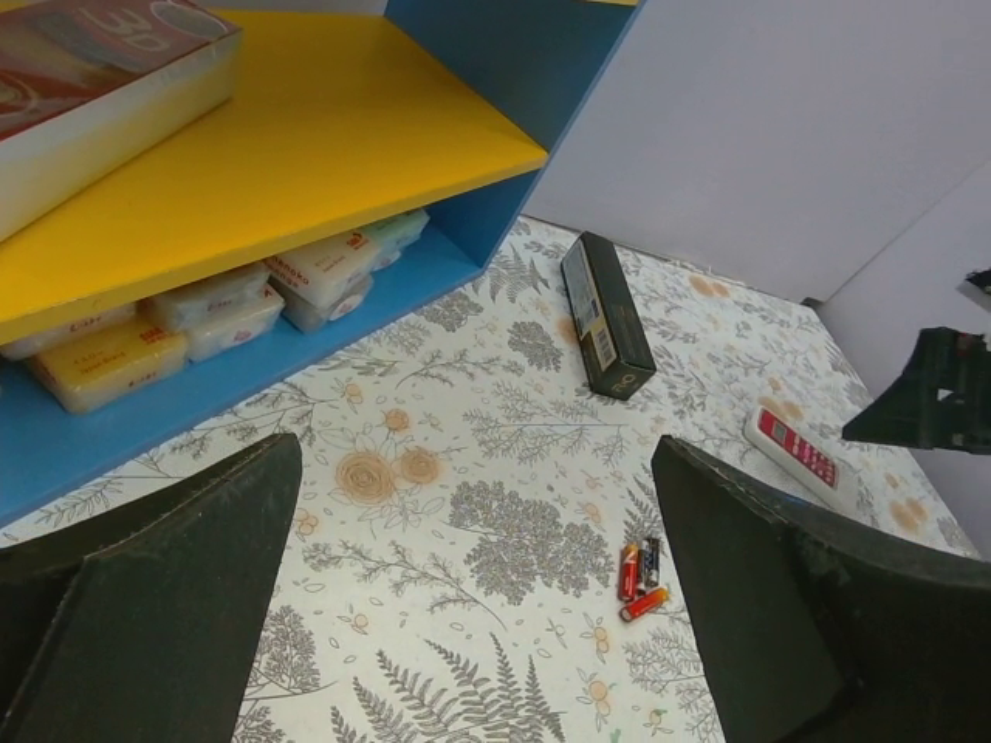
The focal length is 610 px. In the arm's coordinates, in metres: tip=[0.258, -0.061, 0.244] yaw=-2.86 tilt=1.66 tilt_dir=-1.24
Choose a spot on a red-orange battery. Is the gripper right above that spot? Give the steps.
Red-orange battery: pixel (648, 602)
Where the gripper would land: (273, 709)
Gap right in the image ≈ 0.236 m
Gap up in the image ≈ 0.098 m
Image right, in the arm's axes = (cos(yaw), sin(yaw)) = (cos(-2.86), sin(-2.86)) = (-0.961, -0.278)
Image up, in the arm's axes = (-sin(yaw), cos(yaw)) = (0.278, -0.961)
Move = gap right × image right + gap up × image up = 0.236 × (-0.961, -0.278) + 0.098 × (0.278, -0.961) = (-0.200, -0.160) m
Goal = tip + move = (0.258, -0.061) + (-0.200, -0.160) = (0.058, -0.221) m
Length of the move = √((-0.200)² + (-0.160)²) = 0.256 m
Lined up (within 0.02 m)? 0.256 ≥ 0.02, so no
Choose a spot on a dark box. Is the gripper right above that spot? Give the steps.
Dark box: pixel (617, 355)
Where the gripper would land: (273, 709)
Gap right in the image ≈ 0.213 m
Gap up in the image ≈ 0.302 m
Image right, in the arm's axes = (cos(yaw), sin(yaw)) = (cos(-2.86), sin(-2.86)) = (-0.961, -0.278)
Image up, in the arm's axes = (-sin(yaw), cos(yaw)) = (0.278, -0.961)
Move = gap right × image right + gap up × image up = 0.213 × (-0.961, -0.278) + 0.302 × (0.278, -0.961) = (-0.121, -0.349) m
Goal = tip + move = (0.258, -0.061) + (-0.121, -0.349) = (0.137, -0.410) m
Length of the move = √((-0.121)² + (-0.349)²) = 0.369 m
Lined up (within 0.02 m)? 0.369 ≥ 0.02, so no
